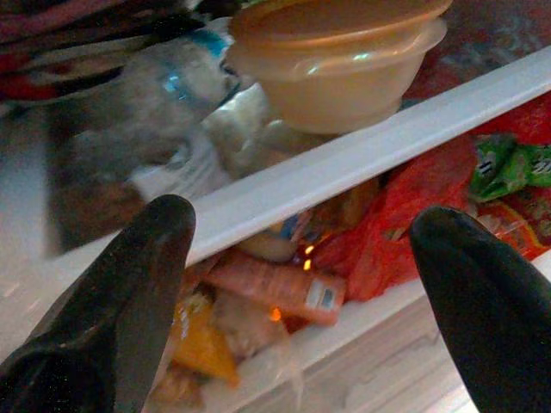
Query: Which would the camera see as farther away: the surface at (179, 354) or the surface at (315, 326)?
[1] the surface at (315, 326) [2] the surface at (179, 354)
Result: [1]
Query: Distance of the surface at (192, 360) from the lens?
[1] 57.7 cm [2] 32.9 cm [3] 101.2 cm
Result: [2]
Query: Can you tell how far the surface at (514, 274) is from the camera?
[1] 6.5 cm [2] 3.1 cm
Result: [1]
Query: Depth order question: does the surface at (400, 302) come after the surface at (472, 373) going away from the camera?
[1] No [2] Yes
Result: [2]
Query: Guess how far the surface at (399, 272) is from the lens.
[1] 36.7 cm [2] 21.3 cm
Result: [1]
